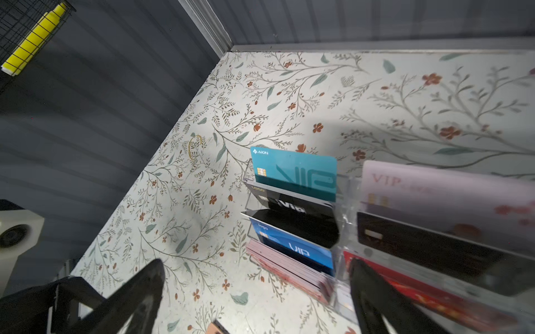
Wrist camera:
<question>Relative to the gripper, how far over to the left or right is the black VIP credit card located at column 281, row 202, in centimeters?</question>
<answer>Right: 2.5 centimeters.</answer>
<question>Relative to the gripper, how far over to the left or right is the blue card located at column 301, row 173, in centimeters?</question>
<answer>Right: 4.1 centimeters.</answer>
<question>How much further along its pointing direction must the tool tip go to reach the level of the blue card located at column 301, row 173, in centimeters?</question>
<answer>~8.3 centimeters.</answer>
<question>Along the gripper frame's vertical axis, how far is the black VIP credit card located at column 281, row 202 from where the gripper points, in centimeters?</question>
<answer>Down: 2.8 centimeters.</answer>
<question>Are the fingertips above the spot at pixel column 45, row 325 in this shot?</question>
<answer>Yes.</answer>
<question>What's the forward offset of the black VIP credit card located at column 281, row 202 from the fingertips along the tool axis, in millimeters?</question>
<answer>~87 millimeters.</answer>
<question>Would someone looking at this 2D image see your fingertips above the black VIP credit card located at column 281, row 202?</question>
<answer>No.</answer>
